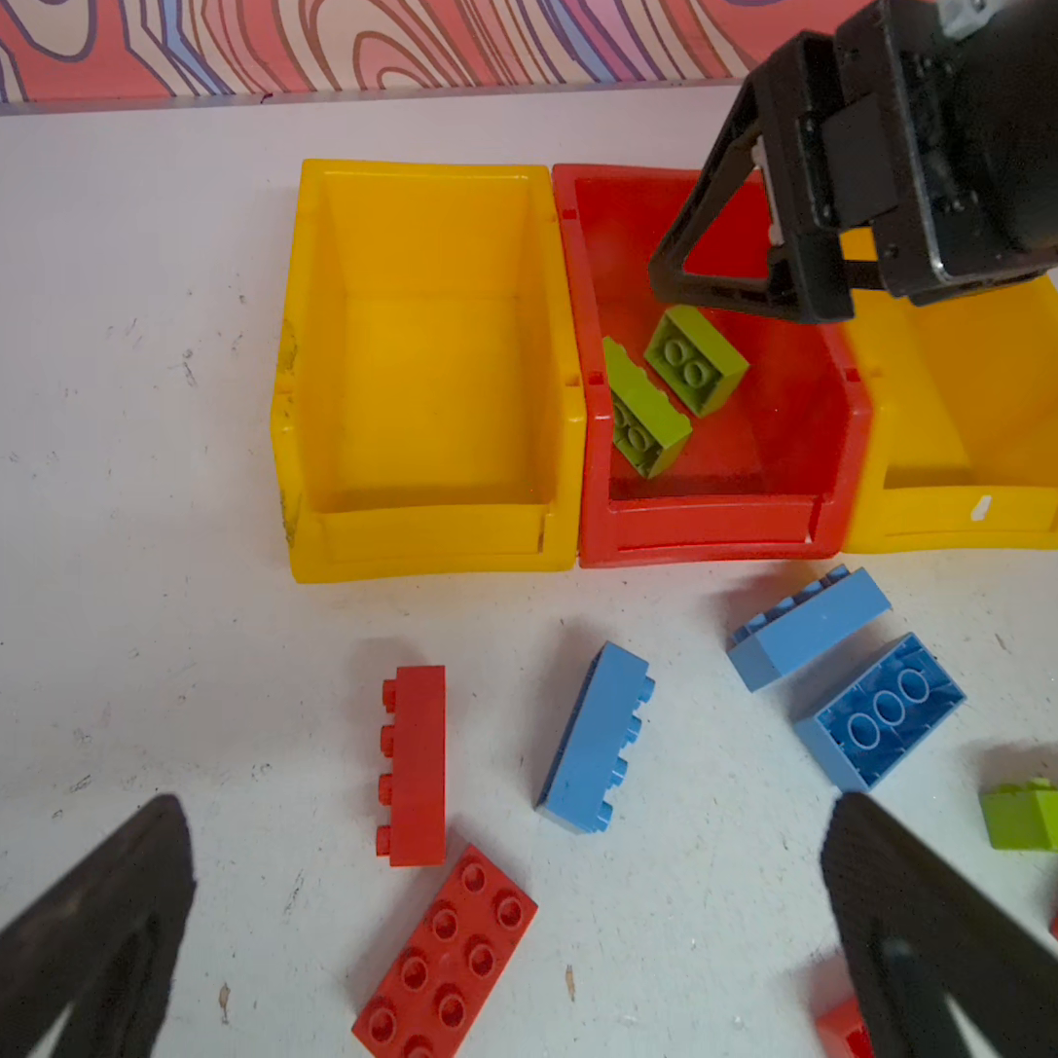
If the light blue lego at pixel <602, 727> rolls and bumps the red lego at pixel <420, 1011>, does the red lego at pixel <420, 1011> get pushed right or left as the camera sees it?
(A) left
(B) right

A

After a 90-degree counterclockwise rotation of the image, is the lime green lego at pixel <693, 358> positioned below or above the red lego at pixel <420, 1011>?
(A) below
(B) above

B

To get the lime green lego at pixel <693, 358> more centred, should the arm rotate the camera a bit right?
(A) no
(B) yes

B

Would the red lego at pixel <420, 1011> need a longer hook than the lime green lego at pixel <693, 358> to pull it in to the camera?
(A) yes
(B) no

B

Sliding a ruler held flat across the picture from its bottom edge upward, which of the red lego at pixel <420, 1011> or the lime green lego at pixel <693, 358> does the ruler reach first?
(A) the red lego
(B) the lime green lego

A

